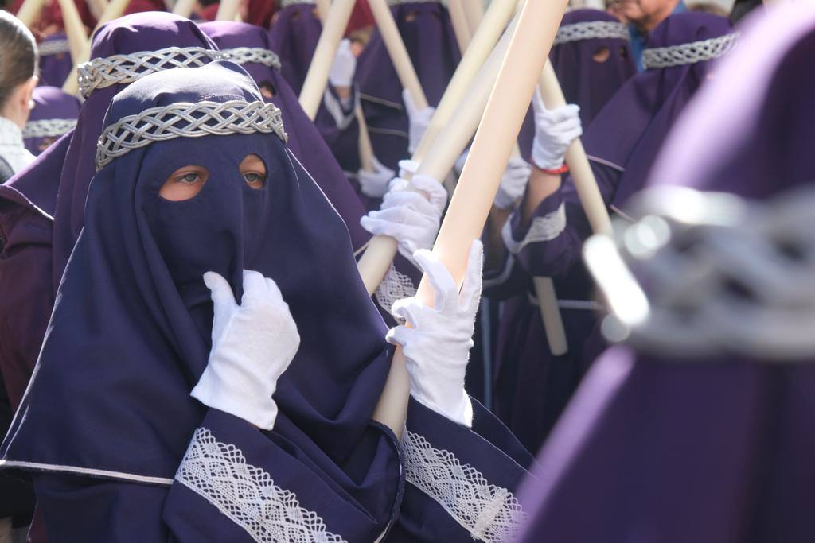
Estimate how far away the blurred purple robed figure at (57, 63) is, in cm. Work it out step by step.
Edge pixels: (56, 33), (58, 87)
True span ~ 25.1 cm
Apparent span = sqrt((58 - 56)**2 + (87 - 33)**2) = 54 px
Focal length ~ 1020 px
Distance from the camera = focal length * true span / apparent span = 1020 * 25.1 / 54 = 474.1 cm
